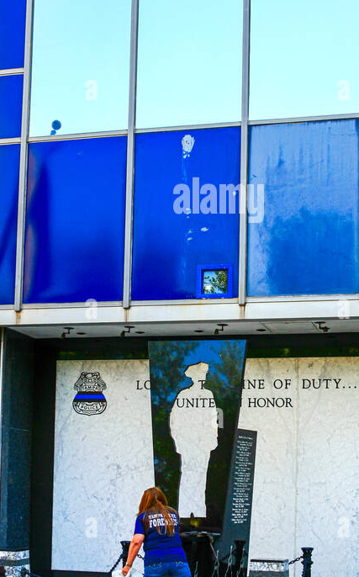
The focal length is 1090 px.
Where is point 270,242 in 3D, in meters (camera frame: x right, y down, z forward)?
(1.25, -0.63, 14.97)

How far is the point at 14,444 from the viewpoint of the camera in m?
16.8

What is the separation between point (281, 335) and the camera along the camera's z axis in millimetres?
16128

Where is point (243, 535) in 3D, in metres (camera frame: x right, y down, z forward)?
(0.92, 3.54, 15.84)

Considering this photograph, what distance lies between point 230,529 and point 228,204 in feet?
15.3

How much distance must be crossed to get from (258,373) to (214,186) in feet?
9.51

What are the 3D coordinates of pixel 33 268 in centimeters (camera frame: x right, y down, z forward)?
(-217, -30, 1628)

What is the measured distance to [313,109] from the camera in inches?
591

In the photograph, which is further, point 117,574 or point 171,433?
point 171,433

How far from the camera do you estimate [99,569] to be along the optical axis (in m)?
16.8

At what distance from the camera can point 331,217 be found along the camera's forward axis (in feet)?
48.3

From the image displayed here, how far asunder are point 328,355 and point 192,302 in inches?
87.2

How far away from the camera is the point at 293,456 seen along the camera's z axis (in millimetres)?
15786

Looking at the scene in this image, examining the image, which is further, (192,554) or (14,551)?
(192,554)

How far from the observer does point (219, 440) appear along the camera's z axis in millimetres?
16199

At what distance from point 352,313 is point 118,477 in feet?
15.6

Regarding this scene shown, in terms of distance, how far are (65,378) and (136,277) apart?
2.64 metres

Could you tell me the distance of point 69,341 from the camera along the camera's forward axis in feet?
57.2

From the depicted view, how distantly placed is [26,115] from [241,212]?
3.80 m

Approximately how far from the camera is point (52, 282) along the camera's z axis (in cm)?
1614
